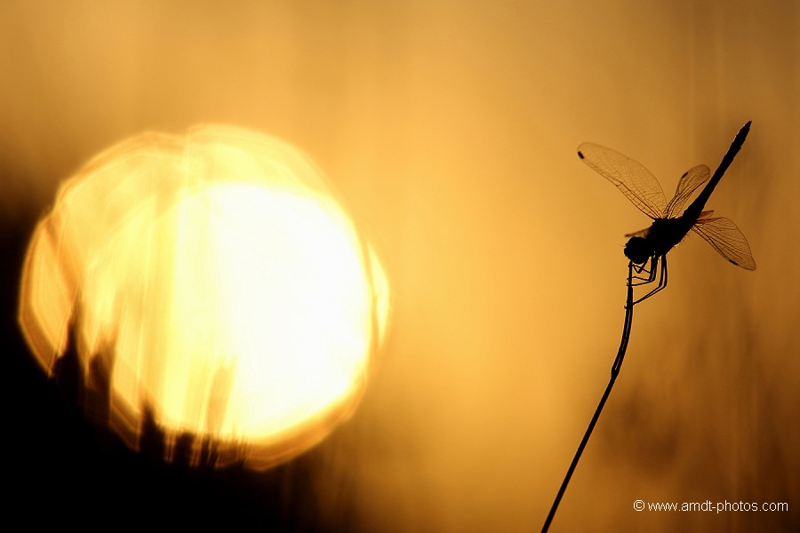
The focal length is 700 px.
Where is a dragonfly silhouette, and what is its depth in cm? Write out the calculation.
Location: (670, 210)
Endpoints: (578, 150), (754, 264)
Span in pixels = sqrt((754 - 578)^2 + (264 - 150)^2) = 210 px
True span ≈ 4.5 cm
Depth = focal length * true span / span in pixels = 700 * 4.5 / 210 = 15.0 cm
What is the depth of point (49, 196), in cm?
21.3
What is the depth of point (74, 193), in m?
0.218
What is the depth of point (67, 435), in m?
0.194
